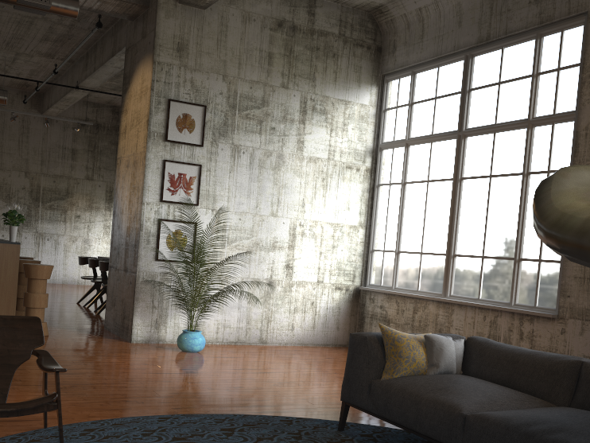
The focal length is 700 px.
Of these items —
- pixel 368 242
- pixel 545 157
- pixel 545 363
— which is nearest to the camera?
pixel 545 363

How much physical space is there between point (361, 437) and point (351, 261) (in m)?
5.85

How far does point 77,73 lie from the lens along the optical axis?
1558 cm

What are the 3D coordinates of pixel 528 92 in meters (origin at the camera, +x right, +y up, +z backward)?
(2.83, 1.55, -8.82)

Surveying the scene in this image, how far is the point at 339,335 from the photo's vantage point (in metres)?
11.1

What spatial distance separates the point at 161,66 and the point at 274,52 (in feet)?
5.81

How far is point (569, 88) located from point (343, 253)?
4214mm

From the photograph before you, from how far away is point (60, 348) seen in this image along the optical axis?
334 inches

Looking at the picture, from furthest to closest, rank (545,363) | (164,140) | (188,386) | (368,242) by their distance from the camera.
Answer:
(368,242), (164,140), (188,386), (545,363)

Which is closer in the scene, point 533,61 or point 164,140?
point 533,61

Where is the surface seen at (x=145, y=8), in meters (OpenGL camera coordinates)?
(-2.11, 2.98, -10.08)

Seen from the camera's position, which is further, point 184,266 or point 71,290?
point 71,290

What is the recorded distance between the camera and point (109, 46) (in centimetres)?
1317

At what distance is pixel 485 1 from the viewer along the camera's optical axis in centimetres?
954

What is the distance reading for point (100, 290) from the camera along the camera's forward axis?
14.0m

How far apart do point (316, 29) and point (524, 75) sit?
3.38m

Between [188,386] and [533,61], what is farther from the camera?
[533,61]

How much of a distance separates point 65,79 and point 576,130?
12.4 m

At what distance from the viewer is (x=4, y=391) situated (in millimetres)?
4594

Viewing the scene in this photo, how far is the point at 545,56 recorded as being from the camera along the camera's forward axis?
866 centimetres

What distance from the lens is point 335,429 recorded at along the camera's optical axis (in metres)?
5.68

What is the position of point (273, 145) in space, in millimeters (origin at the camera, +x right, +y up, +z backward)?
(-327, 1112, -10546)

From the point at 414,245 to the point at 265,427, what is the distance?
5.41 m
